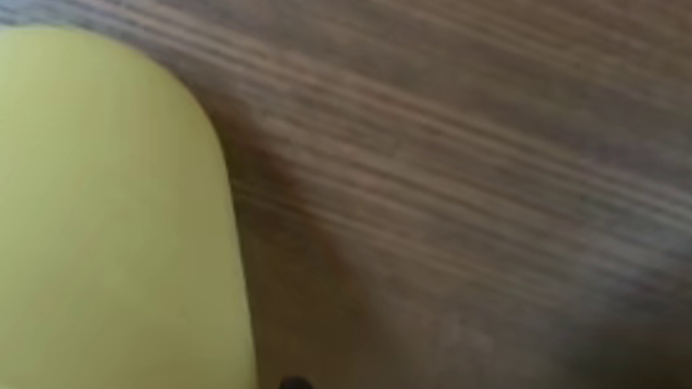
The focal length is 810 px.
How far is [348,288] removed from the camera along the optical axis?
17.0cm

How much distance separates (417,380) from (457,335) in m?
0.013

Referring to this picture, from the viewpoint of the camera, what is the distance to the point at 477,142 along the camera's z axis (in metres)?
0.170

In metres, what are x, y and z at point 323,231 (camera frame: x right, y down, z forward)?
(-0.005, 0.007, 0.168)

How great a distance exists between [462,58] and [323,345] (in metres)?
0.066

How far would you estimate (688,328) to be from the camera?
18.1 centimetres

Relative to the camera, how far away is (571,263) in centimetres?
17.6

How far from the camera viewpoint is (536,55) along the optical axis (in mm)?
169

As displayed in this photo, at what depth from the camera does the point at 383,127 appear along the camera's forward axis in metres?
0.166

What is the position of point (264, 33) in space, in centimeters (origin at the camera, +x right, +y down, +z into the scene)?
(-1.7, -3.3, 16.0)

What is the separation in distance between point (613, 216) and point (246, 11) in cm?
8.8

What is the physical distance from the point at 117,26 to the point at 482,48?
74mm

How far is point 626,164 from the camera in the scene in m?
0.174

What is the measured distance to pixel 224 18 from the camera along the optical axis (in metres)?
0.159

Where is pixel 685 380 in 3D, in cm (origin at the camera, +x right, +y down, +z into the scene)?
(7.2, 3.9, 18.3)

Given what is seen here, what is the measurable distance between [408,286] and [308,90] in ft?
0.150

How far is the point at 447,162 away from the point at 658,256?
1.95 inches

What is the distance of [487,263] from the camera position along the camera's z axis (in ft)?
0.569
